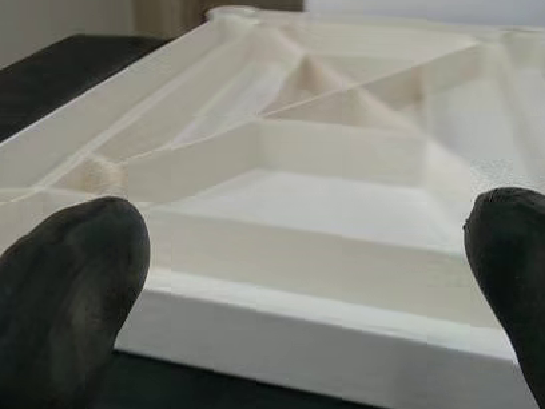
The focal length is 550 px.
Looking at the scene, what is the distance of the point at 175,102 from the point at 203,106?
1.08 inches

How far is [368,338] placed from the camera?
0.16 meters

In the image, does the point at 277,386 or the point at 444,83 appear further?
the point at 444,83

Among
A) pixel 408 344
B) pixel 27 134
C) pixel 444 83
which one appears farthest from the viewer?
pixel 444 83

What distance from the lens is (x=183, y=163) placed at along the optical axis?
273mm

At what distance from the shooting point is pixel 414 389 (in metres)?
0.16

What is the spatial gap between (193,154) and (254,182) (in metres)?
0.04

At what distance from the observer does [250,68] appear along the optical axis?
461 mm

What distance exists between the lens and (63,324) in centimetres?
6.6

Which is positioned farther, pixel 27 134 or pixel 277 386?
pixel 27 134

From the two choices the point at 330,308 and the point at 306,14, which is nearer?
the point at 330,308

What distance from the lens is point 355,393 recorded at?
0.17m

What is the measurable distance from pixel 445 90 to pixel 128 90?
0.23 metres

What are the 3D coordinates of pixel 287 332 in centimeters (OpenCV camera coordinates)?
(0.5, 3.9, 16.5)

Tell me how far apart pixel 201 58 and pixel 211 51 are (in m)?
0.02

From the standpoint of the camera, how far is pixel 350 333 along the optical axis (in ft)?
0.52

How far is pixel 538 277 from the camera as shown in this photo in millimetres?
79

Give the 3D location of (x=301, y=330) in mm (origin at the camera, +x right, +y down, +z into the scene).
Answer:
(9, 38, 163)

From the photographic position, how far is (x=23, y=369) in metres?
0.06

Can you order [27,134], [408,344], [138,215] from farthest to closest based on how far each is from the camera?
1. [27,134]
2. [408,344]
3. [138,215]

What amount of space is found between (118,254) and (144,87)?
0.966 ft

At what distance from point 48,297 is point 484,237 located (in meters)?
0.07

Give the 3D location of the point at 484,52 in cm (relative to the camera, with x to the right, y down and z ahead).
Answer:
(17.1, -12.2, 43.1)
